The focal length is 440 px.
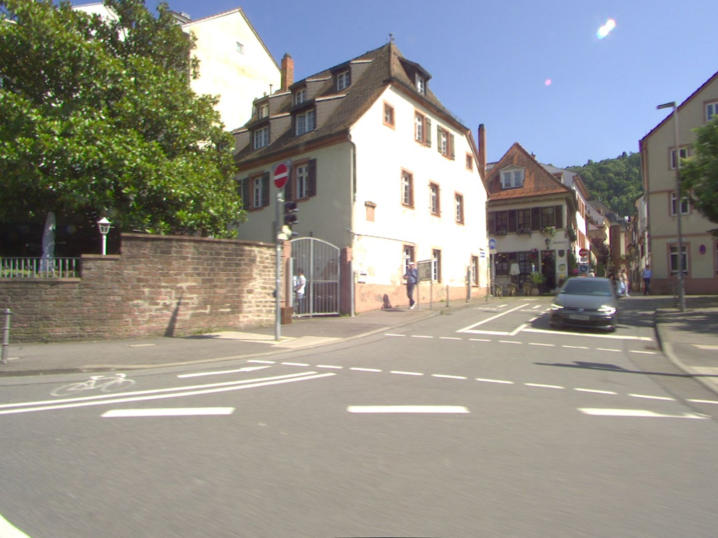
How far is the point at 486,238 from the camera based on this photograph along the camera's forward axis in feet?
85.1

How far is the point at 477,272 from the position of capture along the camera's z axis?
81.5 ft

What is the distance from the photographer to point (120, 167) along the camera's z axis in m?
11.7

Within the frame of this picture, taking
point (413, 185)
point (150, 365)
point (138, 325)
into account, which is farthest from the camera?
point (413, 185)

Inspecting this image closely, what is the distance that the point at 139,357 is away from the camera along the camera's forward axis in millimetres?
8379

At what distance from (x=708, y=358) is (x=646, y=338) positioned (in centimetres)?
282

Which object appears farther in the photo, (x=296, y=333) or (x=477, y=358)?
(x=296, y=333)

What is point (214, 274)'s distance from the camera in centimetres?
1212

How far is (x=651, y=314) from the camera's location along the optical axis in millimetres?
15553

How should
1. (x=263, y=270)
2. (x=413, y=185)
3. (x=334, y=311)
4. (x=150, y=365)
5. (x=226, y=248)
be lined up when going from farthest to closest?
(x=413, y=185)
(x=334, y=311)
(x=263, y=270)
(x=226, y=248)
(x=150, y=365)

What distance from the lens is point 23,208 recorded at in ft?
46.1

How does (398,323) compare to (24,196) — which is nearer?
(398,323)

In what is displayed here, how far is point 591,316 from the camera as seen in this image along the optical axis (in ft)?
38.3

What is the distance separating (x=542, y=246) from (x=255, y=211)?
20.0 m

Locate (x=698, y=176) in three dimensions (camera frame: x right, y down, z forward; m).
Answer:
(11.56, -3.03, 14.44)

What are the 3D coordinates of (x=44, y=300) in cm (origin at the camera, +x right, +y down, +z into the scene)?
(-733, 71, 1072)

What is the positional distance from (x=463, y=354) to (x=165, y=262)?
7.70 m

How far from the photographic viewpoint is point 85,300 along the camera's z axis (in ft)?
35.5

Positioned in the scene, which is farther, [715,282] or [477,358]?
[715,282]

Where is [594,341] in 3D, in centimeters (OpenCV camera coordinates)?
(585, 172, 1060)

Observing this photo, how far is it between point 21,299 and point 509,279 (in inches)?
1085

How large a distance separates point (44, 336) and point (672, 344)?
1460 centimetres

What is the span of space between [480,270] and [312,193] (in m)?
11.8
